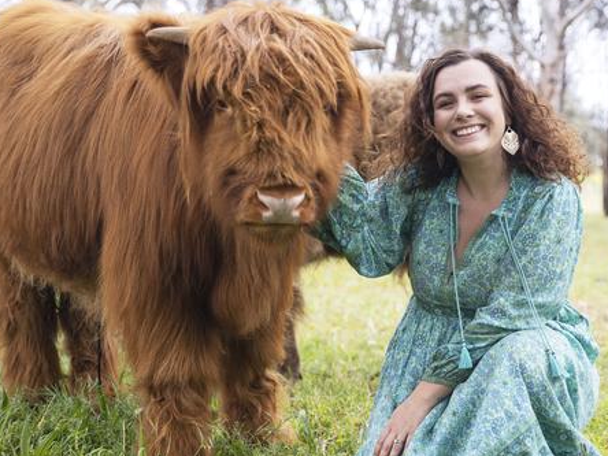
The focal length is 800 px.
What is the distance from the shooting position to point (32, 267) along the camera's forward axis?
3480 mm

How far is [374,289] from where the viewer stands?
8.35 m

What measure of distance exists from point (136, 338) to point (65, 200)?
68 cm

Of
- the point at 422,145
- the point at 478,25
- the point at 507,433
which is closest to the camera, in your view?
the point at 507,433

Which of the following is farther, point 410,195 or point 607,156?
point 607,156

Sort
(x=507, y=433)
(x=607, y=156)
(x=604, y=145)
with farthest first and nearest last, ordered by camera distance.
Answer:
(x=604, y=145)
(x=607, y=156)
(x=507, y=433)

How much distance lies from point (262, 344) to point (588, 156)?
149 centimetres

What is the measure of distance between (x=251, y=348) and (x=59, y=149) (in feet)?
3.56

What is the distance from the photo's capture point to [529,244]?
2665 millimetres

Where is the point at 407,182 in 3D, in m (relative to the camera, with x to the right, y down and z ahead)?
(0.39, -0.17, 2.98)

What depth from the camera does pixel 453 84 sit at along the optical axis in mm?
2715

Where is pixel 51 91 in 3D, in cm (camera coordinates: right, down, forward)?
(-103, -56, 332)

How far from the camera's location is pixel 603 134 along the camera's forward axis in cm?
3030

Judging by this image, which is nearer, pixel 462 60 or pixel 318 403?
pixel 462 60

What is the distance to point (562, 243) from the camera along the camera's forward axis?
105 inches

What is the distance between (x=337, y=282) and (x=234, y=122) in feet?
21.6

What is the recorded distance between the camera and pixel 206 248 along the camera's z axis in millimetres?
2713

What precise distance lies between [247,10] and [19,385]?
2.25 meters

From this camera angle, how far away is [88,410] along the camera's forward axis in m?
3.44

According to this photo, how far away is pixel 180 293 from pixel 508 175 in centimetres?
123

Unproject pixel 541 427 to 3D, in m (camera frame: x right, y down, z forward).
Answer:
(0.80, 0.67, 2.65)

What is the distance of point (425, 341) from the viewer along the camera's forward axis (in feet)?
9.53

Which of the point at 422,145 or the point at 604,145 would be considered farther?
the point at 604,145
